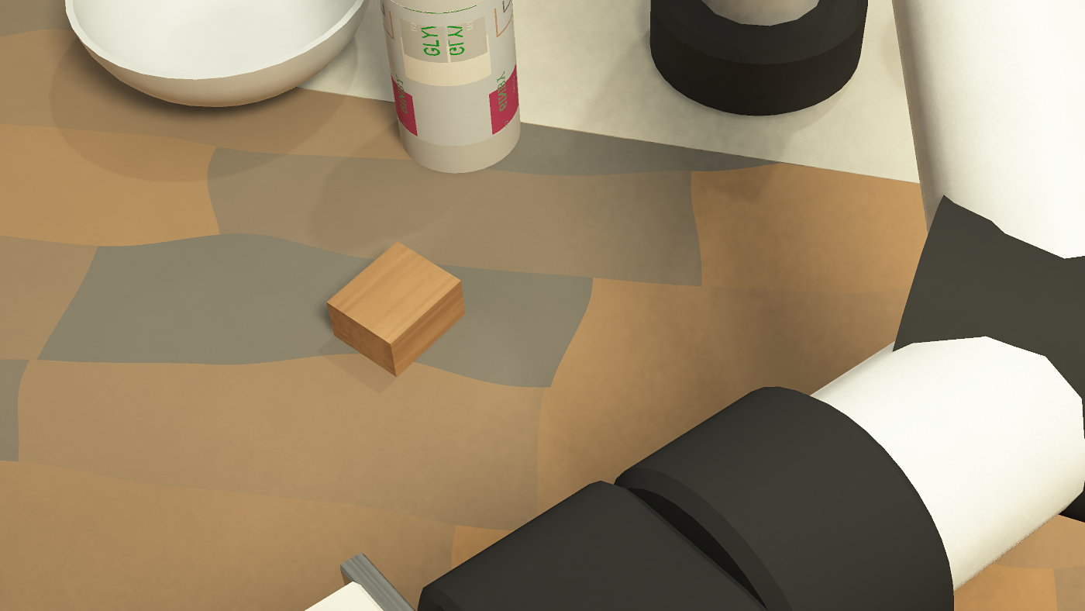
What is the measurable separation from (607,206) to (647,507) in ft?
1.011

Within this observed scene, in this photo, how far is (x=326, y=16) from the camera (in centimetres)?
68.1

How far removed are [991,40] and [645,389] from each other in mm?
228

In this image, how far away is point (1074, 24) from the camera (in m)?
0.354

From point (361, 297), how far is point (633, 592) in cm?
28.3

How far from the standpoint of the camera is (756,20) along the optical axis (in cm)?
62.3

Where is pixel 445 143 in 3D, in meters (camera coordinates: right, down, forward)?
(-0.038, -0.063, 0.616)

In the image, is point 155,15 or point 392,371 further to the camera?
point 155,15

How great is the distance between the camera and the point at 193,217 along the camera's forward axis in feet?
2.028

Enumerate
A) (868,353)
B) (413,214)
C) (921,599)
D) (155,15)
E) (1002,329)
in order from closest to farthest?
(921,599)
(1002,329)
(868,353)
(413,214)
(155,15)

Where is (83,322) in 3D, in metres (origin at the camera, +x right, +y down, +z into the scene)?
(-0.170, 0.006, 0.586)

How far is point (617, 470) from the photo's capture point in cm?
53.4

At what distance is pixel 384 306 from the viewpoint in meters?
0.560

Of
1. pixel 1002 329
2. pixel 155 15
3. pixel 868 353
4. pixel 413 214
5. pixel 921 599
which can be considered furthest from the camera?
pixel 155 15

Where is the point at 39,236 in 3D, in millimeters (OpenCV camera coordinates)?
(-195, -27, 615)

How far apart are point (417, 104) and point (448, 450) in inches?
5.58

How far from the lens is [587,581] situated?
0.988ft

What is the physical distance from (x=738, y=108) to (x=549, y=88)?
0.263 feet

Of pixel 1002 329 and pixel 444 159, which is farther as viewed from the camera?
pixel 444 159

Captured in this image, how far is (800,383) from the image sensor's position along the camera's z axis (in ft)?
1.819

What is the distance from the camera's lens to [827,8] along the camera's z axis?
63.0 cm

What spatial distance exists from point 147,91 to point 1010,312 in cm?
39.5
